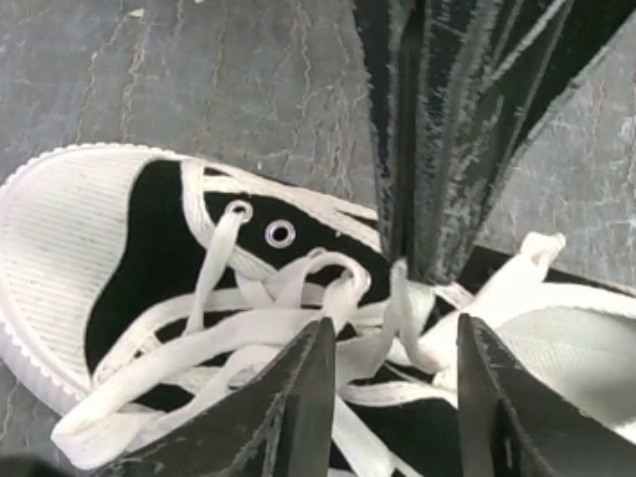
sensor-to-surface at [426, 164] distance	11.5 centimeters
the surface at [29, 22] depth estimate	29.8 centimeters
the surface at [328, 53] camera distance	29.4 centimeters
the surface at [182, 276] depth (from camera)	22.0 centimeters
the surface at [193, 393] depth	21.1 centimeters
